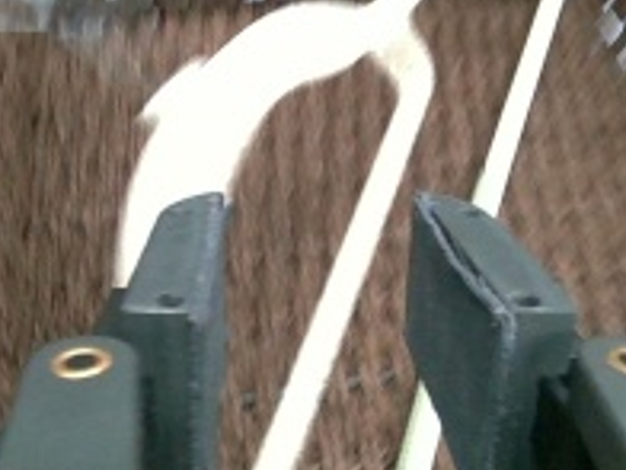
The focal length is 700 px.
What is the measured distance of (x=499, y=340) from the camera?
0.076 metres

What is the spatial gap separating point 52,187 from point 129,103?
5.1 cm

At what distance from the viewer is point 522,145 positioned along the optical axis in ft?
0.950

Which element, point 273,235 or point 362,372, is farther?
point 273,235

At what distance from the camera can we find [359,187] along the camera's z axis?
0.903 feet

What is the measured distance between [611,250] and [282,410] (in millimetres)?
136

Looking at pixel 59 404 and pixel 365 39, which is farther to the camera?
pixel 365 39

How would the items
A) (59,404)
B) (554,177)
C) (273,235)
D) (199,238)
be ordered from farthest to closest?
(554,177) > (273,235) > (199,238) > (59,404)

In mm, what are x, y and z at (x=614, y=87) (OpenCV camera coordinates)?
(129, -63, 309)

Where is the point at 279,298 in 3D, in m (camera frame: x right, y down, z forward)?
(-0.012, 0.023, 0.248)

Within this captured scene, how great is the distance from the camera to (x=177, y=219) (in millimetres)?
97

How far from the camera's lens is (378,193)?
27.4cm

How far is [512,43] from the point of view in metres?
0.319

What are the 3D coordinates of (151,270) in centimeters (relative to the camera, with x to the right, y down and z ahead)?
(-2.0, 0.4, 8.3)

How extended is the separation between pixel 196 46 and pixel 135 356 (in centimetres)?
25.4

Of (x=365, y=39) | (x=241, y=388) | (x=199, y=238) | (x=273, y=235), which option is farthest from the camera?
(x=365, y=39)

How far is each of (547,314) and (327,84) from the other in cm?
23.8

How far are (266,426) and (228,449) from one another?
0.014 metres

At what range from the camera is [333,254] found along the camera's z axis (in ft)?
0.852

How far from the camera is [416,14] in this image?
0.324 metres

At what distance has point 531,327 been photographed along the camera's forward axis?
0.075m

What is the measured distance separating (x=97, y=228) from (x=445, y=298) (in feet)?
0.621

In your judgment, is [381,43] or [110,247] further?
[381,43]
